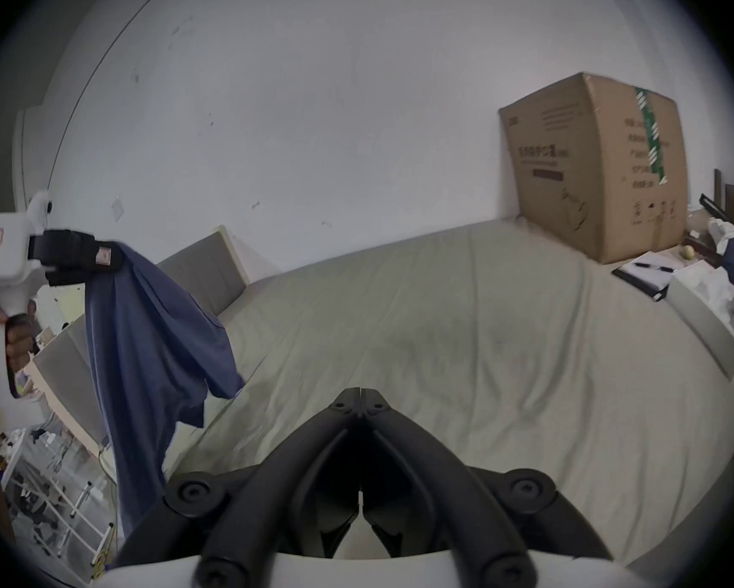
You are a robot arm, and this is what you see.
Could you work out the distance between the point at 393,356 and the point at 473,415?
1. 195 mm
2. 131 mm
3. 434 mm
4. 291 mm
1.
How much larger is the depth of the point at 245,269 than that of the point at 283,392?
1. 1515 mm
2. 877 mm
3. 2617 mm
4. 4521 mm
2.
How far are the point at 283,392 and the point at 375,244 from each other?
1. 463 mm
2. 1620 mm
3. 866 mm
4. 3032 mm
3.
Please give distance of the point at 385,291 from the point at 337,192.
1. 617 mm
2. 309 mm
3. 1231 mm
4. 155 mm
1.
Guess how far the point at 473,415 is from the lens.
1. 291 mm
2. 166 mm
1.
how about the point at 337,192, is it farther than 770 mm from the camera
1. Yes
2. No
1.
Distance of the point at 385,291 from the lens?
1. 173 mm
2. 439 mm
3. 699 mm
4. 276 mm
3.
